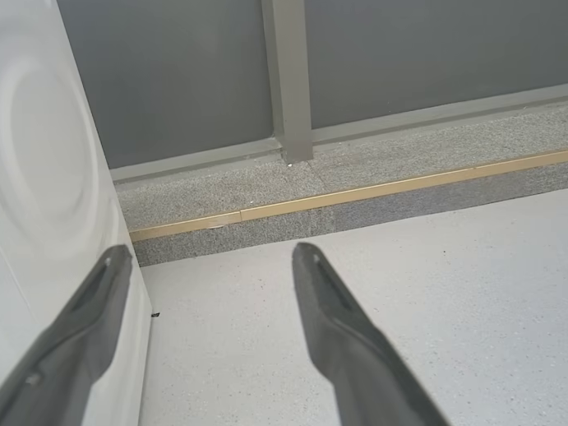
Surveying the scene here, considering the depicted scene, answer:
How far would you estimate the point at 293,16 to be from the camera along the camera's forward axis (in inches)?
45.38

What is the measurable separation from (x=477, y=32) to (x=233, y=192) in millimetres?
935

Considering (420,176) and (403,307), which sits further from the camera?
(420,176)

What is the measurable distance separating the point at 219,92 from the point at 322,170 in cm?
40.2

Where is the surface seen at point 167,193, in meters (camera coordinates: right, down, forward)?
(-0.355, -0.061, 1.207)

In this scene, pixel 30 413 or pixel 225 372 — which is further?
pixel 225 372

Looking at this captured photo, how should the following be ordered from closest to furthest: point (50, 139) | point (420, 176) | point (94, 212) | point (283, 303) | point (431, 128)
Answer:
point (50, 139)
point (94, 212)
point (283, 303)
point (420, 176)
point (431, 128)

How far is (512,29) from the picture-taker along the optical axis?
1438 millimetres

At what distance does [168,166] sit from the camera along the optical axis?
131.9cm

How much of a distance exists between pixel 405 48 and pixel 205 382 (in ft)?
3.831

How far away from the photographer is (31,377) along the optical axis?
63mm

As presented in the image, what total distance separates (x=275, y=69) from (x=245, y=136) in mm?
239

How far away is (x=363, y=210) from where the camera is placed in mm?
1156

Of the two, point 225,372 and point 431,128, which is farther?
point 431,128

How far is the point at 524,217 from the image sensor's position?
1172 mm

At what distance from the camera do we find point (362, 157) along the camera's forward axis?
1.297m

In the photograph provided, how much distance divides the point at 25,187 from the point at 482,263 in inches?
37.86

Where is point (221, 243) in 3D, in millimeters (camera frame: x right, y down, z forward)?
(-172, 81, 1106)

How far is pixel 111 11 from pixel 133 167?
0.463 m

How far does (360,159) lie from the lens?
50.78 inches

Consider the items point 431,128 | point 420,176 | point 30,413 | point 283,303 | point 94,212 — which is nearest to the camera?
point 30,413

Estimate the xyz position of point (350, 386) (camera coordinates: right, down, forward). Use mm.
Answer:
(13, 34, 81)

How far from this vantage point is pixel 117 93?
3.876ft
